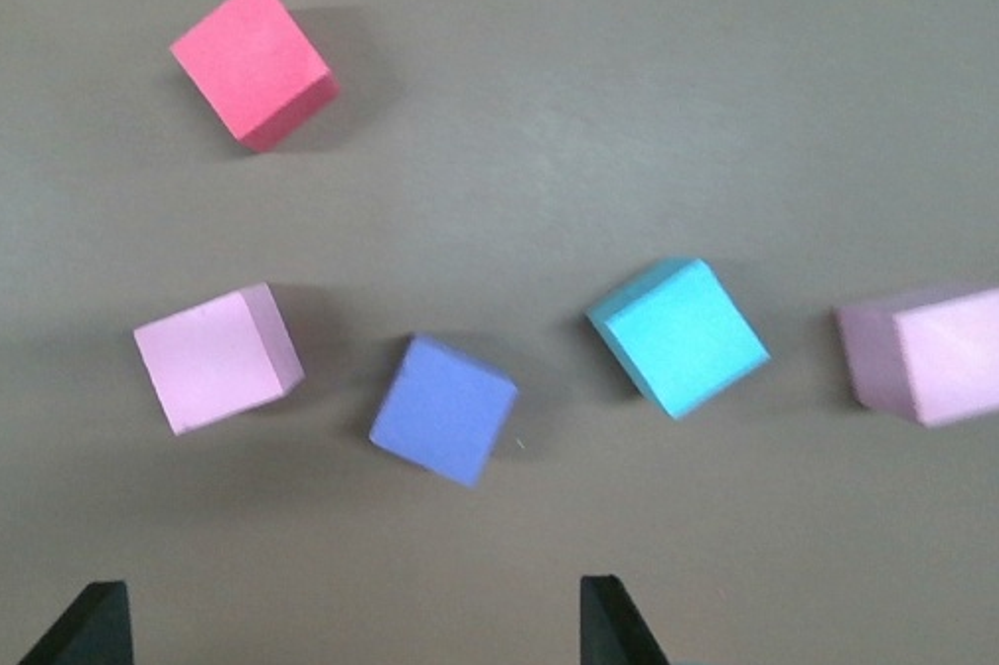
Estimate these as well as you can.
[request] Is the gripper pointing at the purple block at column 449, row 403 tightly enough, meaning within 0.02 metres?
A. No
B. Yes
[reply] A
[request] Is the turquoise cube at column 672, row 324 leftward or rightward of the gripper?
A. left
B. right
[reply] B
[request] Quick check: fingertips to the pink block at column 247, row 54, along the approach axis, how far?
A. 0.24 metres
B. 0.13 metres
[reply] A
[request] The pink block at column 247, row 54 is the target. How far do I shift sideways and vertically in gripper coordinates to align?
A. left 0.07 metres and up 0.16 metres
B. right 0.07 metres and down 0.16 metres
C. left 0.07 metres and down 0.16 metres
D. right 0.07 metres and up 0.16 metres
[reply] A
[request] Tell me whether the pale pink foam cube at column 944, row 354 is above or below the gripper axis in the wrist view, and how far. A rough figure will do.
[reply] up 0.01 metres
